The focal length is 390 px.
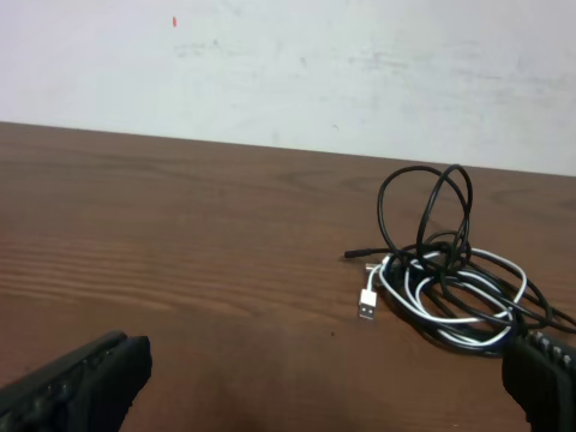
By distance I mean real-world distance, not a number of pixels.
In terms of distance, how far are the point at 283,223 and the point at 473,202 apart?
0.850 ft

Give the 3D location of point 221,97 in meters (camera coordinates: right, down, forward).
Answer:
(-0.094, -0.169, 0.570)

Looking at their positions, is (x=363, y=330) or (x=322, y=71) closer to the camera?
(x=363, y=330)

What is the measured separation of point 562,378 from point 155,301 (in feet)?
1.013

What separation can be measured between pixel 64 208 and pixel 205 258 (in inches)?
7.07

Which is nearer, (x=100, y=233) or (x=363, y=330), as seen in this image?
(x=363, y=330)

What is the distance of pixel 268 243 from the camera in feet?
1.324

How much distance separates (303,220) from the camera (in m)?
0.443

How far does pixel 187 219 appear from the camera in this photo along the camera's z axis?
1.430 feet

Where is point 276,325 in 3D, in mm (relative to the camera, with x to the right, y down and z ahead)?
(-8, 87, 313)

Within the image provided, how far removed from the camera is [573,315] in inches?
12.92

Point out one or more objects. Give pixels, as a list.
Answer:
- thin white cord (371, 298)

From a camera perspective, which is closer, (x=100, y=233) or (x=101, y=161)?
(x=100, y=233)

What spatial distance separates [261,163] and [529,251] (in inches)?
14.15

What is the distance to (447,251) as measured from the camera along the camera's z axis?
1.187 feet

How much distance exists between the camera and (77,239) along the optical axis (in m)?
0.398

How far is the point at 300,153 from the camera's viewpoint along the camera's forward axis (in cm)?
59.7

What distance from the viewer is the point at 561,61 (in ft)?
1.611
